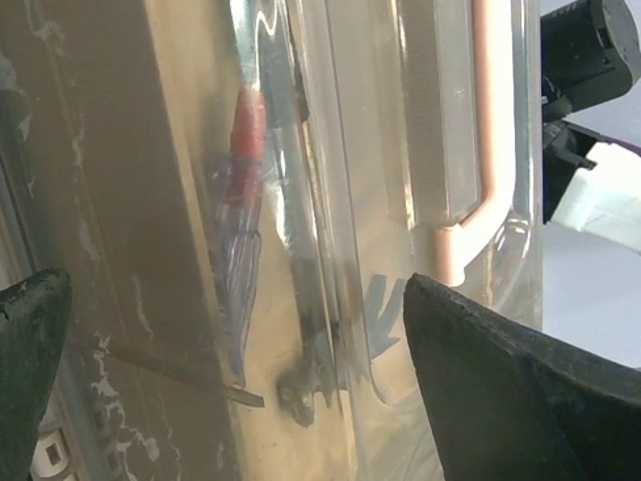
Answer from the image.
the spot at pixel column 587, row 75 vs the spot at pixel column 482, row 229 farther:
The spot at pixel column 587, row 75.
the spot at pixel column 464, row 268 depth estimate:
8.5 in.
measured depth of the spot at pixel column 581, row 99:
16.5 in.
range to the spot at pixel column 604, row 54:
15.3 in.
